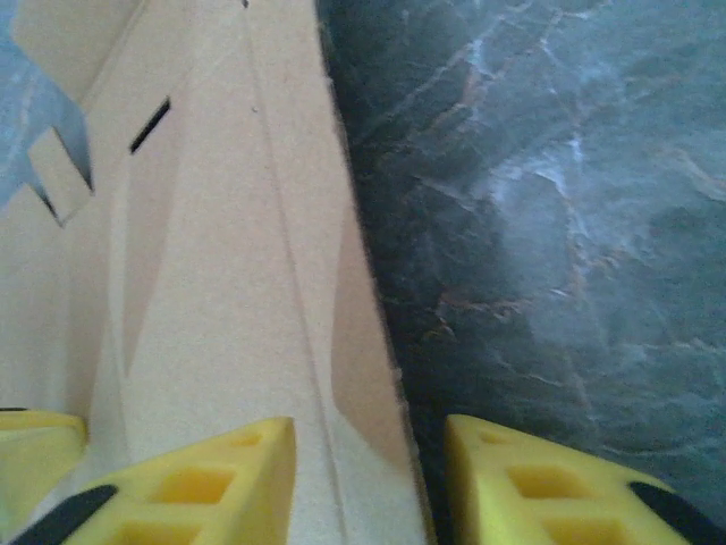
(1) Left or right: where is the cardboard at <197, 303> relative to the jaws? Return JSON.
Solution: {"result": "left"}
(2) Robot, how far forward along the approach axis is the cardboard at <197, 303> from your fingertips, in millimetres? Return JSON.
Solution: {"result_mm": 69}
